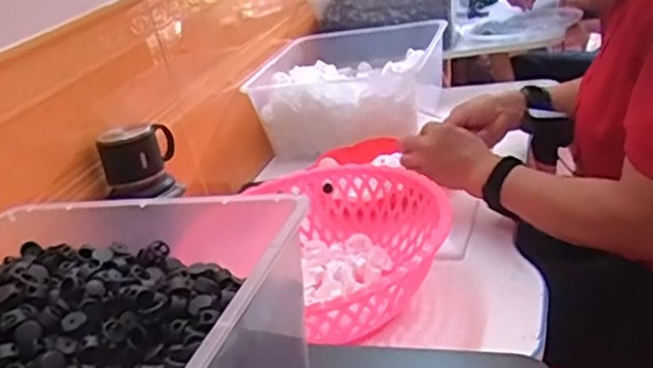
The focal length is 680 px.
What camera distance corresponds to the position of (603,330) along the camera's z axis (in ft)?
2.57

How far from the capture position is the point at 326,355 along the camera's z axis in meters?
0.55

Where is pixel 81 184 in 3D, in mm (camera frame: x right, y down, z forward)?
(-275, 1, 768)

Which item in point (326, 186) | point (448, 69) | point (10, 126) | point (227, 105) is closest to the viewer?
point (10, 126)

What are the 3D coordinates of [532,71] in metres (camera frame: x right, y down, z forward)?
(0.400, -0.218, 1.328)

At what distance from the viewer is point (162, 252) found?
550mm

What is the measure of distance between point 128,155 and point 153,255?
25.2 cm

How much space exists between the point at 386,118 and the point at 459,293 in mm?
347

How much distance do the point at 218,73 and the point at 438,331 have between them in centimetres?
79.5

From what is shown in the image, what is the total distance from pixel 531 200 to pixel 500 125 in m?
0.25

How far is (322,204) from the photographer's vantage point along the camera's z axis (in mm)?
879

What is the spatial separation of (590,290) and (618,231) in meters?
0.10

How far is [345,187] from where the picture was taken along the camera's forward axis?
2.820ft

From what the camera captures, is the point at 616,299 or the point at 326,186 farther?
the point at 326,186

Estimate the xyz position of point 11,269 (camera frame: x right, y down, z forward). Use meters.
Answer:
(-0.260, 0.070, 0.563)

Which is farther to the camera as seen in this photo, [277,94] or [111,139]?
[277,94]

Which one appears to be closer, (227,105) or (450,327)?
(450,327)

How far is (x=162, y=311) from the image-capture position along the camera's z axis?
46.1 cm

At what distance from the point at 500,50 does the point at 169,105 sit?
2.216 feet

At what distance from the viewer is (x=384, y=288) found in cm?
62.6

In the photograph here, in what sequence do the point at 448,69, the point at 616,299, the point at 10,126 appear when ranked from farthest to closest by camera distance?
the point at 448,69
the point at 616,299
the point at 10,126

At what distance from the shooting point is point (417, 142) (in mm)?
837

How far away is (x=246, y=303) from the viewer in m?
0.40
